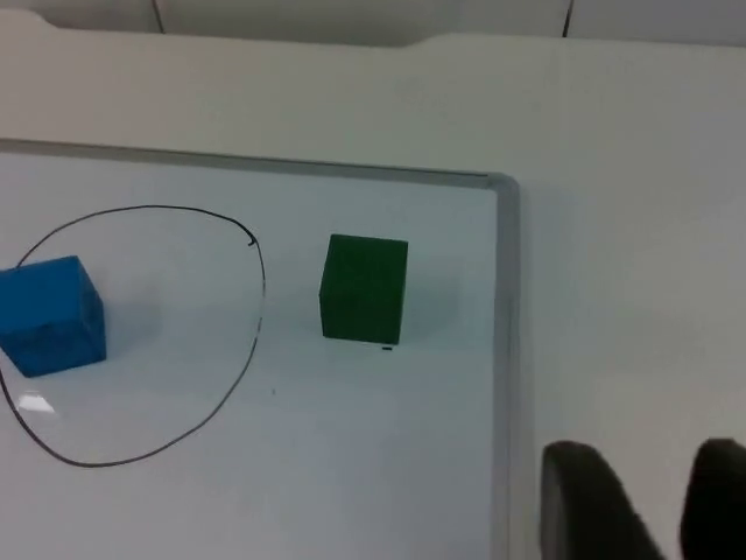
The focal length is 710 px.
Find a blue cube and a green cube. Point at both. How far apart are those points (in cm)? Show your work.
Blue cube: pixel (49, 315), depth ≈ 40.9 cm
Green cube: pixel (364, 289), depth ≈ 41.8 cm
Gap across the image ≈ 18.0 cm
Depth gap = 41.8 - 40.9 = 0.9 cm
Straight-line distance = sqrt(gap across the image^2 + depth gap^2) = sqrt(18.0^2 + 0.9^2) = 18.0 cm
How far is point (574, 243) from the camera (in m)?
0.503
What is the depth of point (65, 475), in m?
0.406
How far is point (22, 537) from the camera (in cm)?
38.5
